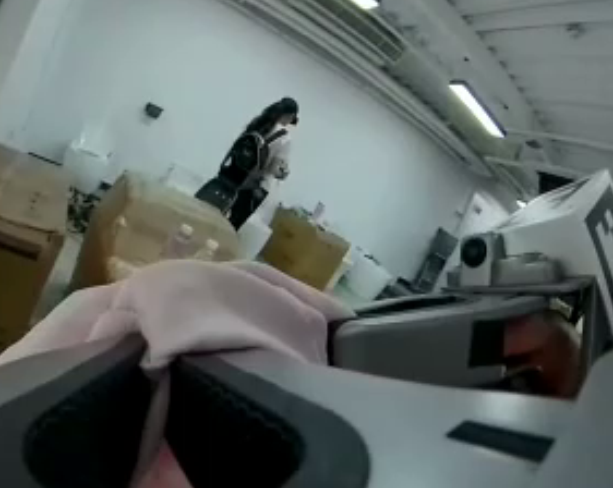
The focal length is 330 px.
[INFO] the surface at (217, 35) depth (from camera): 301 cm.
[INFO] estimated 3D distance, the surface at (81, 140) to the surface at (53, 297): 188 cm.
[INFO] the surface at (53, 297) camera distance: 119 cm.
[INFO] the surface at (419, 88) vs the surface at (81, 140) nearer camera: The surface at (81, 140).
